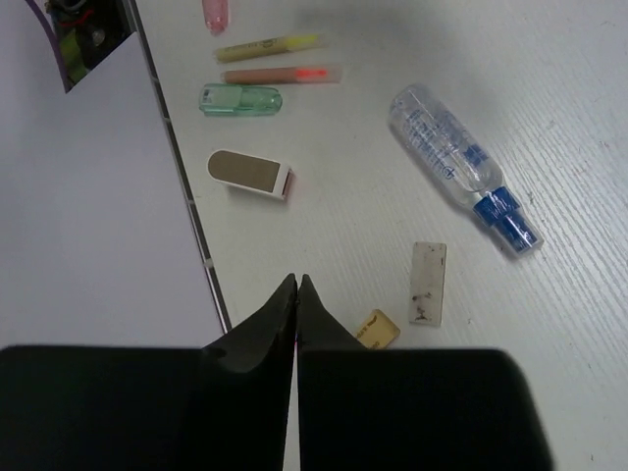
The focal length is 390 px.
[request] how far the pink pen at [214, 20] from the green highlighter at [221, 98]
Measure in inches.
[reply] Looks like 3.5 in.
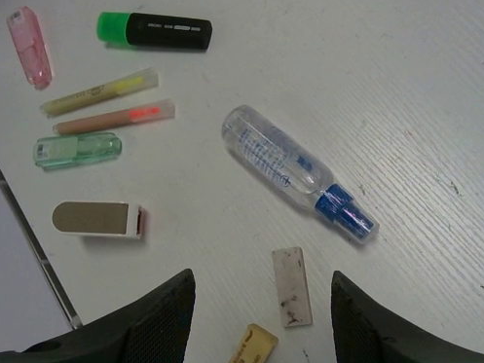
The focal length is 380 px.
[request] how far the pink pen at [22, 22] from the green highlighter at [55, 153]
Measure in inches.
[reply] Looks like 5.7 in.
